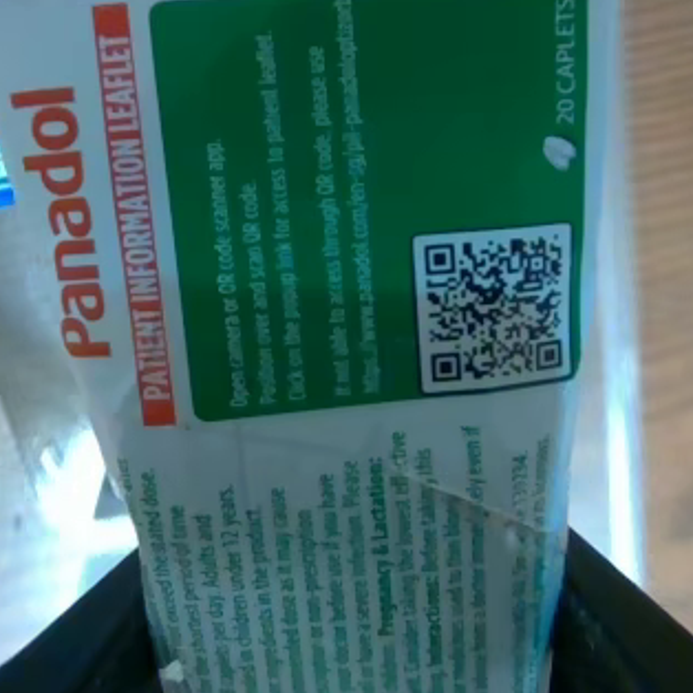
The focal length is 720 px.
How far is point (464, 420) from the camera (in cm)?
6.4
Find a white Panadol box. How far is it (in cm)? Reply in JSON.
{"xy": [305, 113], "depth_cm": 5.6}
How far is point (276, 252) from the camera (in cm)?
5.9
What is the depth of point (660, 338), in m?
0.229
